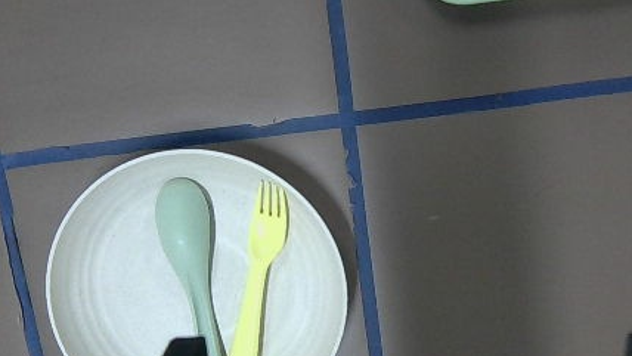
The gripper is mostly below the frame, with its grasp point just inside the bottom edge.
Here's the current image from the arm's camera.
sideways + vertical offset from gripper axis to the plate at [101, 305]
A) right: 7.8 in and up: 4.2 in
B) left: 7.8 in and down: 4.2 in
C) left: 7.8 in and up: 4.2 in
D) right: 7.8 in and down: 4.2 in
B
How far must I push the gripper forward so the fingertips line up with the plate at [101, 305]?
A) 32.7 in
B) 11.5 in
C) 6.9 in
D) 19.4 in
B
